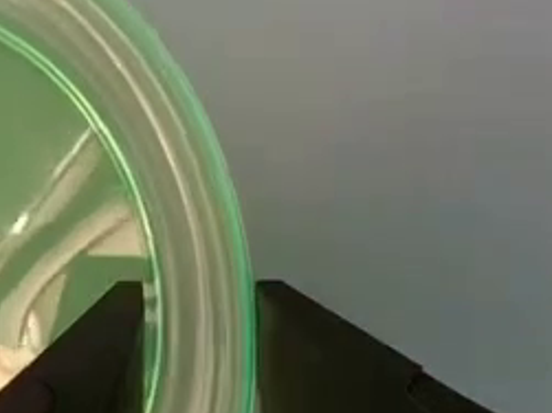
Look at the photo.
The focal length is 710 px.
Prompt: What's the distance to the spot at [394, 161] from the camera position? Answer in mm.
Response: 121

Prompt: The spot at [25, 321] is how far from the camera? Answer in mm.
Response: 124

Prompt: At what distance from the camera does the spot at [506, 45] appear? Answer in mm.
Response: 118

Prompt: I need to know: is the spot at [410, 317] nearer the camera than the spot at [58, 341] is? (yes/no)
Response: No.

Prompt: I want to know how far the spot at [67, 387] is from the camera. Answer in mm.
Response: 68

